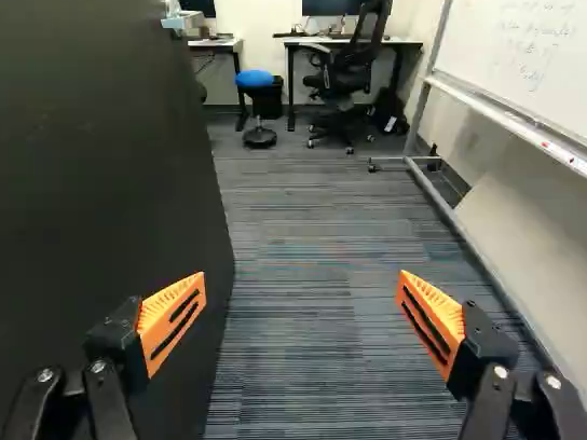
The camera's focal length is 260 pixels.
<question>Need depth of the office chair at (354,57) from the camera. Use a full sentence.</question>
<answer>From the look of it, the office chair at (354,57) is 1899mm from the camera.</answer>
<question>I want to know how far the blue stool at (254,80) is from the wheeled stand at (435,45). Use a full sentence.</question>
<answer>The Euclidean distance from the blue stool at (254,80) to the wheeled stand at (435,45) measures 1249mm.</answer>
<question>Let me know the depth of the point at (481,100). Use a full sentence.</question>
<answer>Along the camera's viewing axis, the point at (481,100) is 1161mm out.</answer>
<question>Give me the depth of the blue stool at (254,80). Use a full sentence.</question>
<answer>The depth at the blue stool at (254,80) is 2001mm.</answer>
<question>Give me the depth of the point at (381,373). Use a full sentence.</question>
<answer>The distance between the lens and the point at (381,373) is 916mm.</answer>
